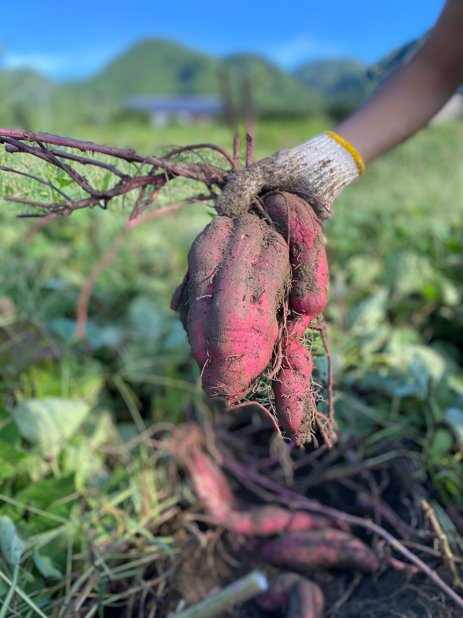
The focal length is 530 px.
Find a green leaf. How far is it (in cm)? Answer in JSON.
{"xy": [49, 421], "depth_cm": 81.4}
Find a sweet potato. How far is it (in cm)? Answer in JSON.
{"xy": [300, 308], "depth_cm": 52.4}
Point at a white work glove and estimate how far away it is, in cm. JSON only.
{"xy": [296, 175], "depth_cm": 55.5}
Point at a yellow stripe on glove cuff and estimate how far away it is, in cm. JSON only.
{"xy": [349, 150], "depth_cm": 57.6}
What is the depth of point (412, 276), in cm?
116.4
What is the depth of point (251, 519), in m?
0.770
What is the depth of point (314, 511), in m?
0.794
